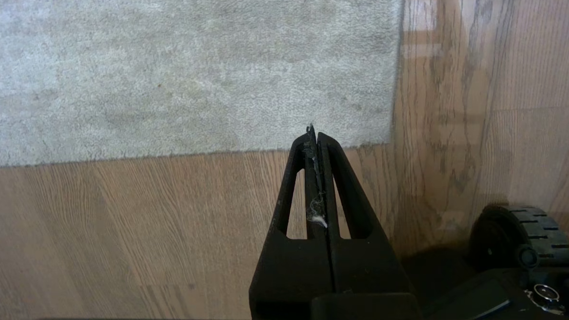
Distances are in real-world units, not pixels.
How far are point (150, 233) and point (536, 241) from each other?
0.616 meters

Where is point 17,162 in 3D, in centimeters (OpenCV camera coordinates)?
(-45.8, 0.5, 52.8)

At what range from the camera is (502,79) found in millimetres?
435

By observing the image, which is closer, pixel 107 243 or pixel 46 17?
pixel 46 17

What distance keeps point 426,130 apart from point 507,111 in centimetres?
12.0

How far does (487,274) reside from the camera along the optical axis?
356 millimetres

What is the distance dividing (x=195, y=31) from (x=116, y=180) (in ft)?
0.959

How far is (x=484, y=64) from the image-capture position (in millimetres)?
428

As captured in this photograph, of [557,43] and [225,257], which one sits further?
[225,257]

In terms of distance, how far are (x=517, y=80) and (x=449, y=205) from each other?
21.9 cm

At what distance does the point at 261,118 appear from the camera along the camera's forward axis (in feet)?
1.513

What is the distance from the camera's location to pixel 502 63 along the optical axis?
0.426m

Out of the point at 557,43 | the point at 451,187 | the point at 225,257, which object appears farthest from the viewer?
the point at 225,257

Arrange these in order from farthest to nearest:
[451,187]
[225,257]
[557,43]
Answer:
[225,257] → [451,187] → [557,43]

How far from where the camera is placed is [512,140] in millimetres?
471

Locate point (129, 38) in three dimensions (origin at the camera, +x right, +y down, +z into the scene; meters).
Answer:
(-0.212, -0.167, 0.422)

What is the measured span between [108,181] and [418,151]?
0.522 metres

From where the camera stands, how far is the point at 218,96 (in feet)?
1.482

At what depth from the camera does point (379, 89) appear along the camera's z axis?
0.434 m

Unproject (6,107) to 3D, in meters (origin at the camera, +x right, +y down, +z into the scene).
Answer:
(-0.431, -0.081, 0.479)

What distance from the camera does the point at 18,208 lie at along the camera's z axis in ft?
1.902

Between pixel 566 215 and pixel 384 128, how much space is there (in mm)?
370

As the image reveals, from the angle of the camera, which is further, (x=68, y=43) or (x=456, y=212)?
(x=456, y=212)
